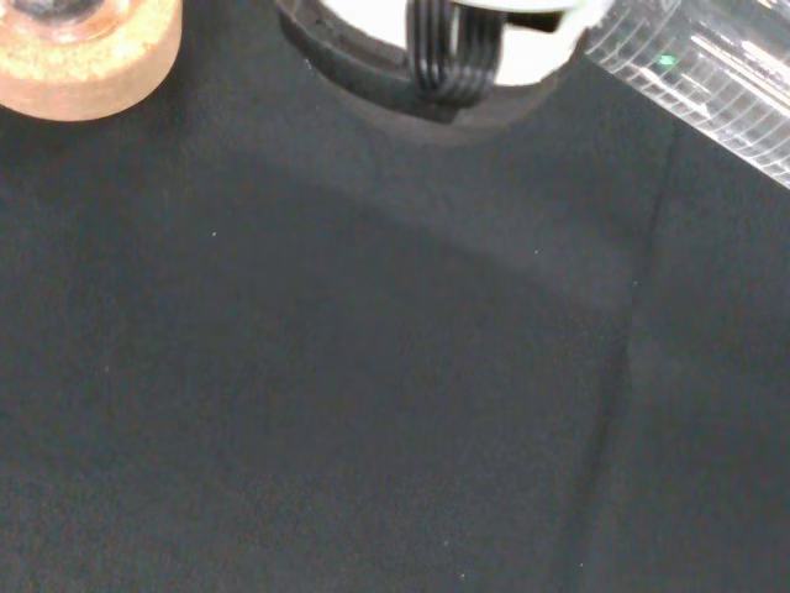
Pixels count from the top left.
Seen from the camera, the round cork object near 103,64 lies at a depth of 0.237 meters.
